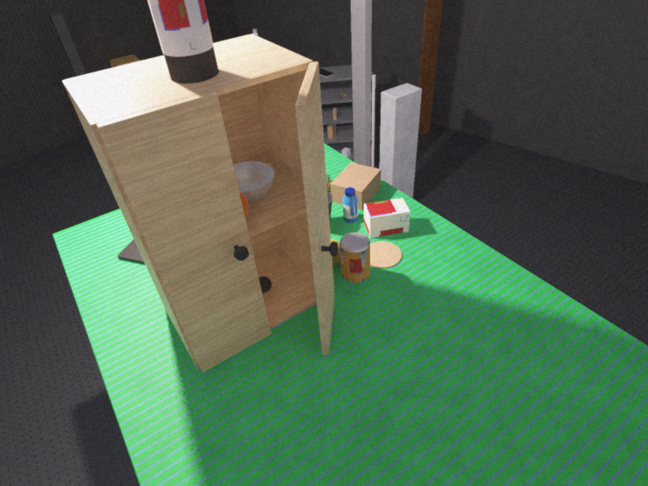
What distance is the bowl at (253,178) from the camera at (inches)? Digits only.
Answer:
37.2
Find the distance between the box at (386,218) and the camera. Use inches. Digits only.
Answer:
46.9
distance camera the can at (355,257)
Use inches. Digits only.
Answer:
40.8
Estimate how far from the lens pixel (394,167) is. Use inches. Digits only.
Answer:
99.3
